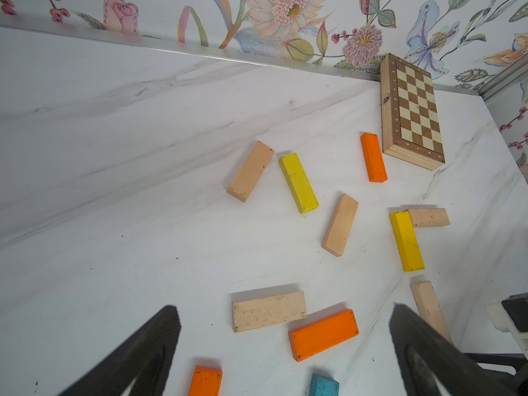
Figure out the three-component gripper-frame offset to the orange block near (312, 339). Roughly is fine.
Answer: right by 3 cm, then down by 18 cm, then forward by 10 cm
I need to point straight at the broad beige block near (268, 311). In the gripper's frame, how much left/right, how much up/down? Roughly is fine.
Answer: left by 2 cm, then down by 15 cm
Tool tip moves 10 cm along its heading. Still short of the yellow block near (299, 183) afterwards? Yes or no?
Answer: yes
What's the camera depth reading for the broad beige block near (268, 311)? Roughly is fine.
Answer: 26 cm
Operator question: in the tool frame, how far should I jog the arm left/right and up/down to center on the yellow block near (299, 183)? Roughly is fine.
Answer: right by 2 cm, then down by 5 cm
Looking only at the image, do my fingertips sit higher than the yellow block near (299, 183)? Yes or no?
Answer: no
